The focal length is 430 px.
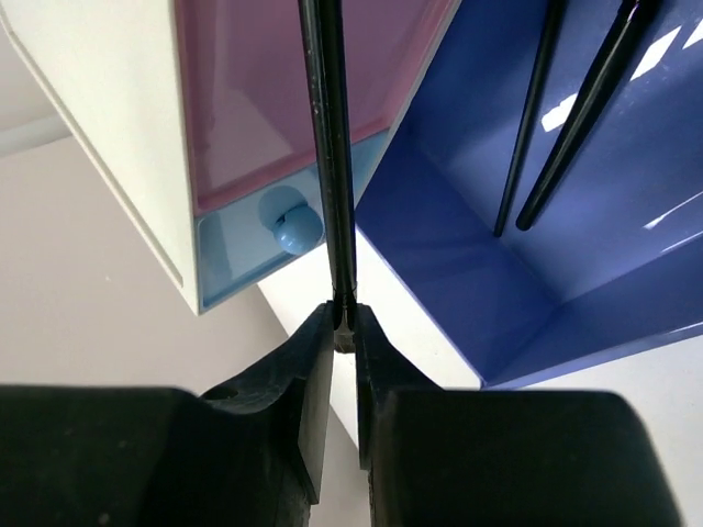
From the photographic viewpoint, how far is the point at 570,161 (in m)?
0.195

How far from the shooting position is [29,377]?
56.2 cm

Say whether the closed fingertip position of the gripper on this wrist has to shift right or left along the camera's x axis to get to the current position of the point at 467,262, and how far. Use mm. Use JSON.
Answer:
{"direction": "right", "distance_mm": 62}

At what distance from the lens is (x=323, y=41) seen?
0.251 ft

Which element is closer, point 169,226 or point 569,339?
point 169,226

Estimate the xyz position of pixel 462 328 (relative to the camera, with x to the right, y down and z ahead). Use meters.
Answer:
(0.050, 0.033, 0.210)

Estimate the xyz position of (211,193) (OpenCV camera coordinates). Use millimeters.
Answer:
(-40, -18, 115)

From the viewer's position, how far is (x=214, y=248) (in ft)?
0.458

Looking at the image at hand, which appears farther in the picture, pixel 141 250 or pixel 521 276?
pixel 141 250

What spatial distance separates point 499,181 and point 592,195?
0.049m

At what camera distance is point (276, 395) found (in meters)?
0.072

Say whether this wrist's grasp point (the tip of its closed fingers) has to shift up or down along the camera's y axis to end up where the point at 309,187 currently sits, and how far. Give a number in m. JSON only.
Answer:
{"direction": "up", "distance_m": 0.044}

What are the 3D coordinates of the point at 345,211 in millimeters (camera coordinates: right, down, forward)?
(-4, -12, 106)

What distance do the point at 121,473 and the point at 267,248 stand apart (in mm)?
139

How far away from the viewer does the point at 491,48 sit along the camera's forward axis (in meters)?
0.198

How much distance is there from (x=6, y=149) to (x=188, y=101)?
2.302ft

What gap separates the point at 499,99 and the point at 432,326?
193 mm

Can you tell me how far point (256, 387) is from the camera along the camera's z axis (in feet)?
0.257

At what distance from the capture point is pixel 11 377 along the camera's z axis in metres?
0.554

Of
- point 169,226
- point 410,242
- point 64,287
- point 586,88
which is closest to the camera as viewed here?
point 169,226

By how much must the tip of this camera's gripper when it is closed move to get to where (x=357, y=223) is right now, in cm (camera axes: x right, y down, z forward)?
(0.4, -3.8, 7.1)

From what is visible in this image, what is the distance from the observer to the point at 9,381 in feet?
1.811

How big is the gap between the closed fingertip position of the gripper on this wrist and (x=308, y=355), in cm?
5.3

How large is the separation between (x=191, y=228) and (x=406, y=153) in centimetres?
15.7

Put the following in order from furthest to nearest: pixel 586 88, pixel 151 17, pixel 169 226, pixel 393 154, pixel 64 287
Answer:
1. pixel 64 287
2. pixel 393 154
3. pixel 586 88
4. pixel 169 226
5. pixel 151 17

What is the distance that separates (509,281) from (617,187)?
7.1cm

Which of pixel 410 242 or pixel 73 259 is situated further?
pixel 73 259
